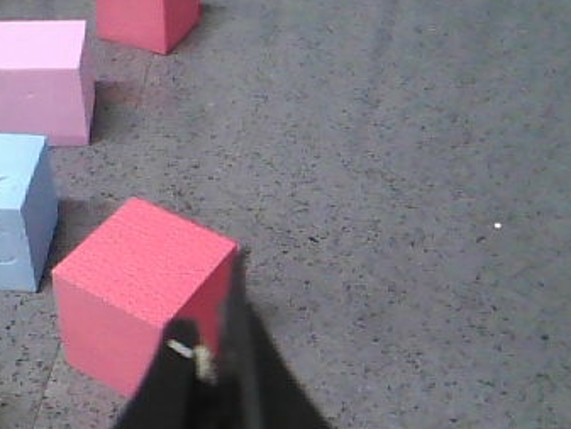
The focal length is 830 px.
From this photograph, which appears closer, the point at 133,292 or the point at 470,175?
the point at 133,292

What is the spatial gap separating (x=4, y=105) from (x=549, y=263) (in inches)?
13.02

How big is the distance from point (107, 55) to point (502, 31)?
31.0 centimetres

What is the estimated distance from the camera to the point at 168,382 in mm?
94

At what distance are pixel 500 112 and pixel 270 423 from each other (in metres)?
0.53

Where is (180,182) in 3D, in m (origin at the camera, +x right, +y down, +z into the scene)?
(-0.064, -0.020, 0.509)

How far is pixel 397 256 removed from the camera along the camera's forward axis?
47.2 cm

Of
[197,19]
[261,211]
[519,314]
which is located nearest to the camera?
[519,314]

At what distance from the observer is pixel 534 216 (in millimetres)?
505

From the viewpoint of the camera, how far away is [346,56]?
2.068 feet

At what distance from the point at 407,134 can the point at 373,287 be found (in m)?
0.14

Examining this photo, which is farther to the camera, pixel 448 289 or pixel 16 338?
pixel 448 289

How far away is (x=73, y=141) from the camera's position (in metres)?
0.53

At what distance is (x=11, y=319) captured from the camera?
420mm

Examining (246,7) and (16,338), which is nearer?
(16,338)

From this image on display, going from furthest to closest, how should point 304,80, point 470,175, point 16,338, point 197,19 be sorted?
point 197,19
point 304,80
point 470,175
point 16,338

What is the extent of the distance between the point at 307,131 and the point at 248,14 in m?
0.17

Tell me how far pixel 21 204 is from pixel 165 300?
0.10m

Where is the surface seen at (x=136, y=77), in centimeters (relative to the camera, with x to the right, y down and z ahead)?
(-10.8, -9.9, 59.3)

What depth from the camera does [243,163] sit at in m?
0.53

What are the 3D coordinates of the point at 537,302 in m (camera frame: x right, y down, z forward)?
(0.129, 0.045, 0.454)

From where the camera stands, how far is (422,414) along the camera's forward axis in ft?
1.30

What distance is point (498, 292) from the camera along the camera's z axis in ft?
1.50
